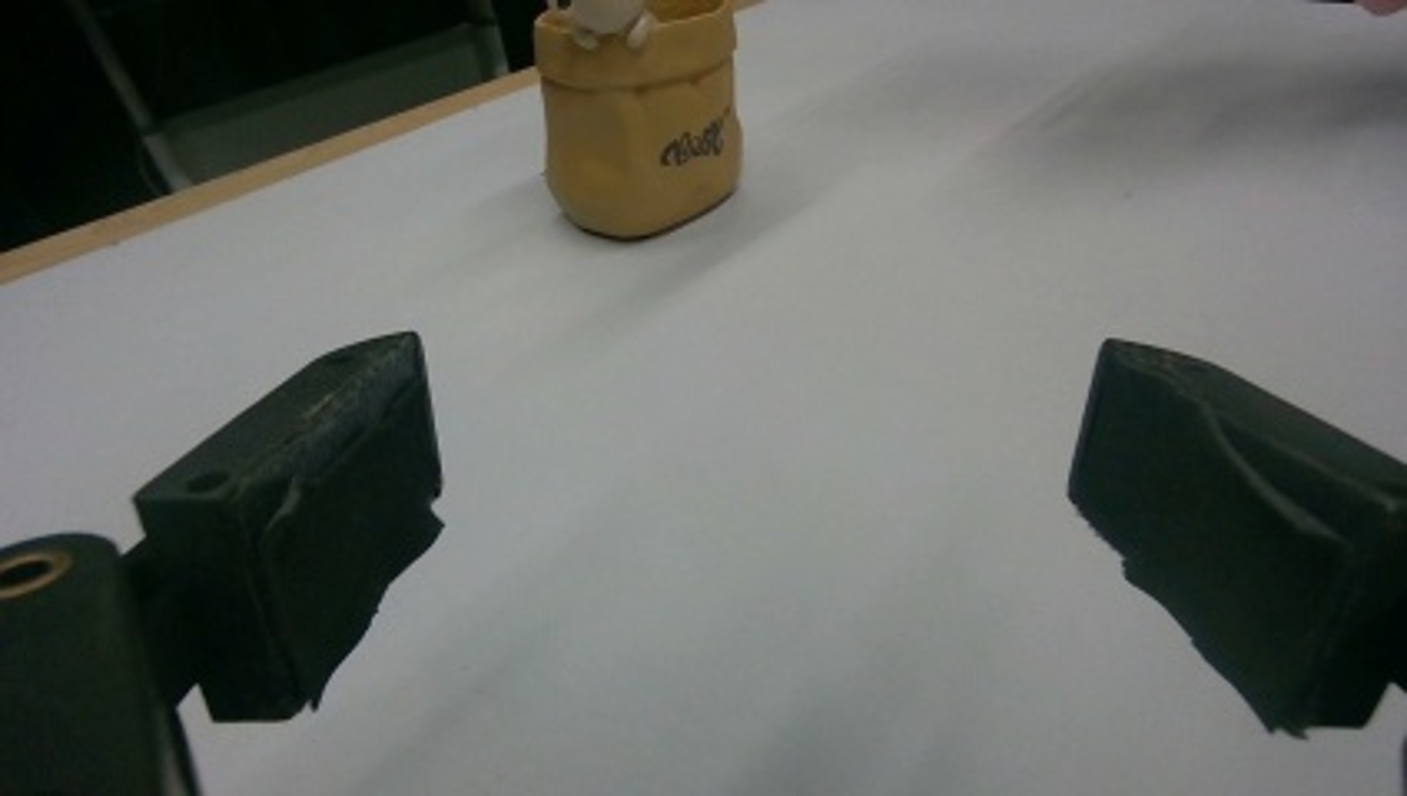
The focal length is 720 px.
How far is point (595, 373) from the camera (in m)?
0.23
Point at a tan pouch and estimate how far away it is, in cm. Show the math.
Location: (638, 104)
Opposite edges: (549, 128), (734, 110)
Apparent span = sqrt((734 - 549)**2 + (128 - 110)**2) = 186 px
Real span ~ 7.3 cm
Depth = focal length * real span / apparent span = 720 * 7.3 / 186 = 28.3 cm
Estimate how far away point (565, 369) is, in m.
0.23
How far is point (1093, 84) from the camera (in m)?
0.39
